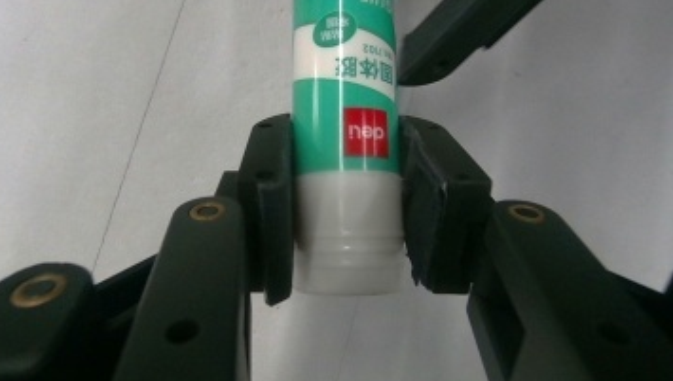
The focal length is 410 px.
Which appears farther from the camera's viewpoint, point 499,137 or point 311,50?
point 499,137

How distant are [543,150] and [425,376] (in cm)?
9.0

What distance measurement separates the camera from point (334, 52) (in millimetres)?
80

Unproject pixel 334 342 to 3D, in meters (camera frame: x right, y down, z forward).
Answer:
(-0.001, 0.052, 0.141)

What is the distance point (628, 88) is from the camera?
15.6 centimetres

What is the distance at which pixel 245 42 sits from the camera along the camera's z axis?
15.2cm

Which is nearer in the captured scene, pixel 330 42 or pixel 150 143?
pixel 330 42

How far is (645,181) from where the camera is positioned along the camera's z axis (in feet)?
0.497

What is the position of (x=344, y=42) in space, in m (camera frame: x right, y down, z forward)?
(0.001, -0.029, 0.080)

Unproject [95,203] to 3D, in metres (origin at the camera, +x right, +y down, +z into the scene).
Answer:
(-0.086, 0.005, 0.143)

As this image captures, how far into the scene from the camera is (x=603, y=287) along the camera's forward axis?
2.31 inches

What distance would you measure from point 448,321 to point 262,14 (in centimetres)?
13.0

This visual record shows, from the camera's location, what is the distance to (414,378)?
0.460 feet

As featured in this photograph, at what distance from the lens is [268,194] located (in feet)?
0.231

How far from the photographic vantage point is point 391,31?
0.085m

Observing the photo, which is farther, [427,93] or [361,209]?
[427,93]

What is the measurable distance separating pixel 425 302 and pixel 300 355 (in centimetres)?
4.7

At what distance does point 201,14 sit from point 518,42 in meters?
0.119

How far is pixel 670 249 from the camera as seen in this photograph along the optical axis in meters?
0.149

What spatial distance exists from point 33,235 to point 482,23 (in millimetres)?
158

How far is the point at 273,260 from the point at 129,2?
13.3 centimetres
